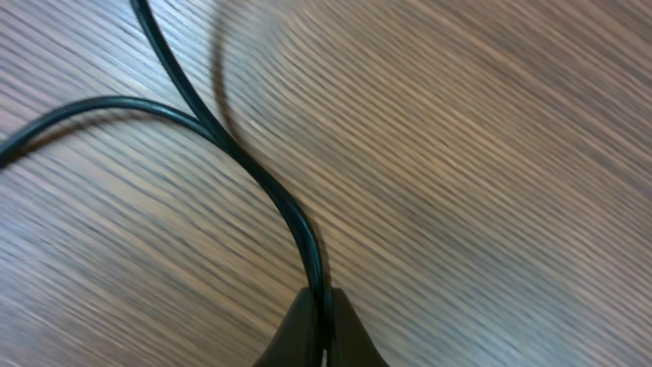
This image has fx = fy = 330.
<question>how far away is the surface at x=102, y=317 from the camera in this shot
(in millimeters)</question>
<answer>95</answer>
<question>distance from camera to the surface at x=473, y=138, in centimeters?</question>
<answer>10.1</answer>
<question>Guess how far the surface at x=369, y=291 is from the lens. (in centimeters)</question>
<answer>9.9</answer>
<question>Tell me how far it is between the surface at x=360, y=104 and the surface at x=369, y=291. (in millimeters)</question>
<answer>56</answer>
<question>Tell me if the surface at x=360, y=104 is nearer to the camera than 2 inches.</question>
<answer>no</answer>
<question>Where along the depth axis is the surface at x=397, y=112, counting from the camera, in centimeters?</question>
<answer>10.0</answer>
